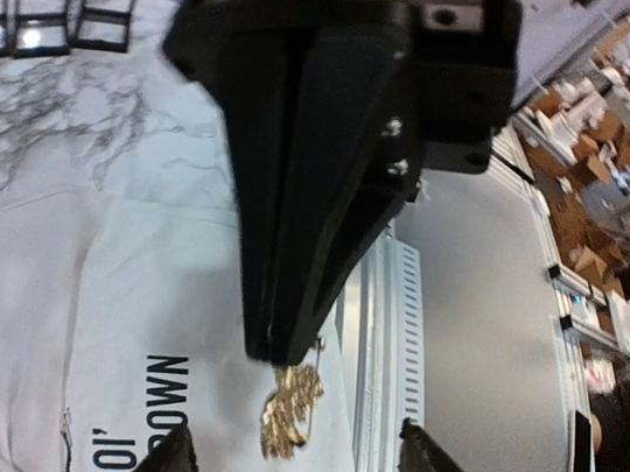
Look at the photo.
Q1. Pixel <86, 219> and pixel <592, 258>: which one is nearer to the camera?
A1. Pixel <86, 219>

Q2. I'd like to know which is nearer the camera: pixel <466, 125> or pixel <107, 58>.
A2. Pixel <466, 125>

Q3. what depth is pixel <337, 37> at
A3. 77 mm

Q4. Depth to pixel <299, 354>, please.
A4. 91 mm

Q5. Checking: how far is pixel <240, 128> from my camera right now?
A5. 87 mm

